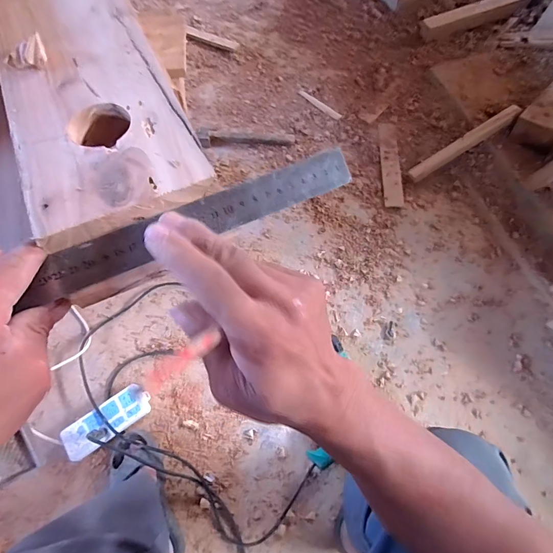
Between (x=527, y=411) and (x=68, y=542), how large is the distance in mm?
926

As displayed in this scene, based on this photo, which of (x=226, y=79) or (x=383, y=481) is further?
(x=226, y=79)

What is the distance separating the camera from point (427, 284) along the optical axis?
985 millimetres

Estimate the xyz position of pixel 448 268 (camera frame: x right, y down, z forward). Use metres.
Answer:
(0.486, -0.024, 1.003)

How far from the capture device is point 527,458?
79.3 cm

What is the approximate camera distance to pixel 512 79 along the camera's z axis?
47.50 inches

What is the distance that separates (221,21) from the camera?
149.6 centimetres

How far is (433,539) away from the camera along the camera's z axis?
0.854ft

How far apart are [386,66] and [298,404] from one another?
146.8cm

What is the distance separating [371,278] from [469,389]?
36.6 centimetres

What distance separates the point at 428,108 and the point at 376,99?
186 mm

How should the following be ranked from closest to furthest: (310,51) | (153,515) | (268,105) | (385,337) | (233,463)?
(153,515) → (233,463) → (385,337) → (268,105) → (310,51)

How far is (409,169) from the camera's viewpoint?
1.11m

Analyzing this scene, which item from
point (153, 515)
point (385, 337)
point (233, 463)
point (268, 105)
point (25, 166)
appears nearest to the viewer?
point (25, 166)

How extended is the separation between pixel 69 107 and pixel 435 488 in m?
0.39

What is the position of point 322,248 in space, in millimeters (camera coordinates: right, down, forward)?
(138, -83, 1056)

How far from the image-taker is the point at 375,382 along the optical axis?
871mm

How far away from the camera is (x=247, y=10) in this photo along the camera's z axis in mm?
1547

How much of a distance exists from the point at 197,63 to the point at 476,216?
1186 millimetres

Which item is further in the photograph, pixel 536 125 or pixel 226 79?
pixel 226 79

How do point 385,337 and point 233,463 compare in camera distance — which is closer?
point 233,463

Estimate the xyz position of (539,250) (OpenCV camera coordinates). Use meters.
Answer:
(0.758, -0.076, 1.022)

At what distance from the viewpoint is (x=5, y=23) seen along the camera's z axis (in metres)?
0.31
